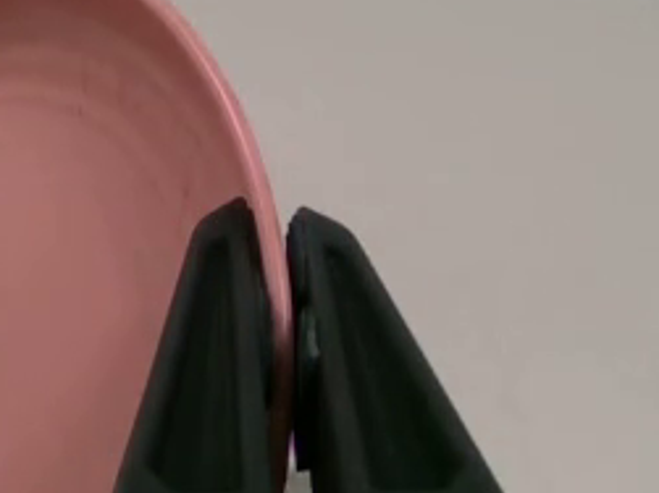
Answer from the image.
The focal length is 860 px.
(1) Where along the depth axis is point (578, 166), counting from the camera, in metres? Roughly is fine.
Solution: Around 0.47 m.
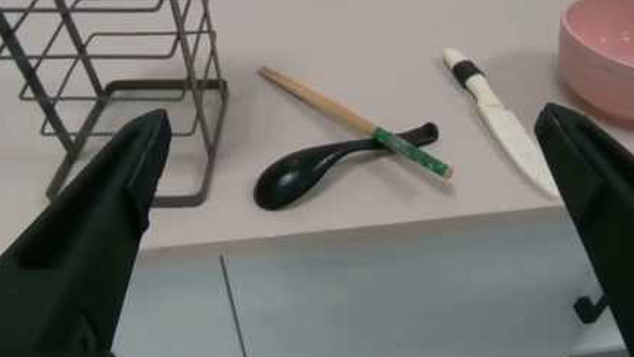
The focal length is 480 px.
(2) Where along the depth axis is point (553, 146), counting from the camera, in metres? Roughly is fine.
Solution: Around 0.12 m.
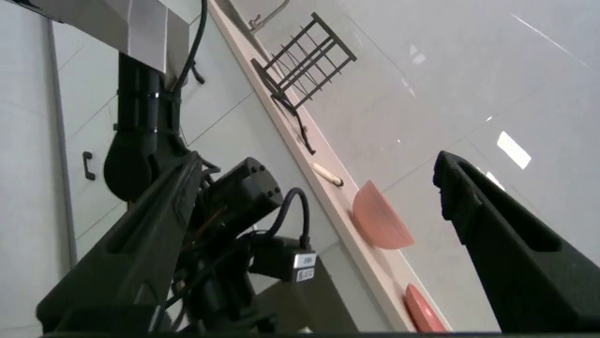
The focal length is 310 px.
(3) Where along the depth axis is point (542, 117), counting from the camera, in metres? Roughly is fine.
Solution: Around 0.93 m.
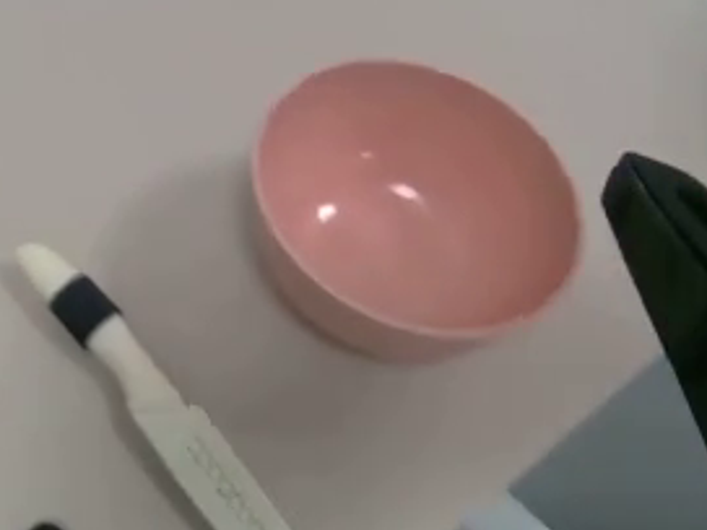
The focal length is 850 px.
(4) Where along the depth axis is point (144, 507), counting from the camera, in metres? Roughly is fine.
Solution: Around 0.34 m.
